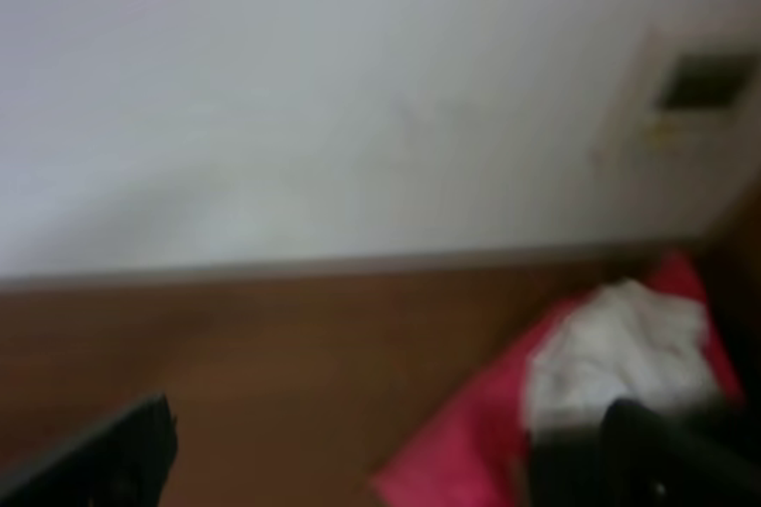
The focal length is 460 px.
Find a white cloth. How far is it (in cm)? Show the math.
Position in the image: (620, 351)
Endpoints: (529, 368), (705, 337)
Size in pixels = sqrt((705 - 529)^2 + (368 - 337)^2) = 179 px
Actual size: about 17.0 cm
Distance from the camera = focal length * actual size / size in pixels = 460 * 17.0 / 179 = 43.7 cm
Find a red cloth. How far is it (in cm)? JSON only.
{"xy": [448, 471], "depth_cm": 36.6}
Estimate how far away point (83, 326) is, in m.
0.44
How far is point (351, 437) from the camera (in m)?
0.39
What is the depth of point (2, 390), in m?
0.40
